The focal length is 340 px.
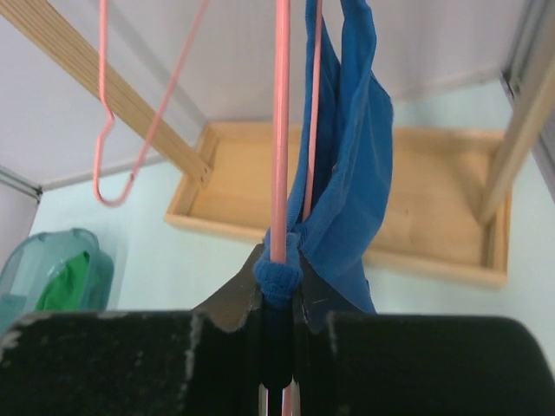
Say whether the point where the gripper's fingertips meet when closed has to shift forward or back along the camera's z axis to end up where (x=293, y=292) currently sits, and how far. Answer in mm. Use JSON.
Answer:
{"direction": "back", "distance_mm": 57}

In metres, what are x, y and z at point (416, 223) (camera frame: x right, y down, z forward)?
(0.216, 0.021, 0.540)

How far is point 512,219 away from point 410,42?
0.334 metres

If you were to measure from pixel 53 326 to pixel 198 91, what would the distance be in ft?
2.240

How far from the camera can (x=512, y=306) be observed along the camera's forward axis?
45.5 centimetres

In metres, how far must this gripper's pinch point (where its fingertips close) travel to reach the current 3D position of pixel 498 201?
0.403

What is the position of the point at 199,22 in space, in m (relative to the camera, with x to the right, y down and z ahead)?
(-0.129, -0.294, 0.527)

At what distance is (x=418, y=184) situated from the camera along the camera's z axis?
56.6cm

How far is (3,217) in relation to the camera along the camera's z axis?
2.864 ft

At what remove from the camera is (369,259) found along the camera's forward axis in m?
0.499

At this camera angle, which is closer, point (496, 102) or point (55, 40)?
point (55, 40)

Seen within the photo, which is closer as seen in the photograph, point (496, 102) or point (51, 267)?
point (496, 102)

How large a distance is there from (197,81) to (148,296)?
1.385ft

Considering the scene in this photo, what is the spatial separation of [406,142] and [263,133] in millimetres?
280

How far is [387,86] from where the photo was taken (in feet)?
2.162

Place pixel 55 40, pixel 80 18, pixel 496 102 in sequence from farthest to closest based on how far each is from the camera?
pixel 496 102, pixel 80 18, pixel 55 40

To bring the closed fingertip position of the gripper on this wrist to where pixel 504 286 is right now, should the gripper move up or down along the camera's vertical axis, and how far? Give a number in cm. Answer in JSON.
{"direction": "down", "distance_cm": 9.0}

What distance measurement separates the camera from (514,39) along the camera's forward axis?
572mm

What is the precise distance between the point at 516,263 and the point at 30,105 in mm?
910

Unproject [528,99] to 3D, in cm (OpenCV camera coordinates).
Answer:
(21.4, -9.6, 29.0)

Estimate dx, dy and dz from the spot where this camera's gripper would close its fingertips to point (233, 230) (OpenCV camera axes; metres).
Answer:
(-0.082, 0.018, 0.444)

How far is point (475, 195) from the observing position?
528 millimetres

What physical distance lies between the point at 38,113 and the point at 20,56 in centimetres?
14.5

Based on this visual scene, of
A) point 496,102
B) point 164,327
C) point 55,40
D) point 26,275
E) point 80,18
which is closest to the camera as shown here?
point 164,327

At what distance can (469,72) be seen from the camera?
63.0 cm

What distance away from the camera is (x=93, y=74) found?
453mm
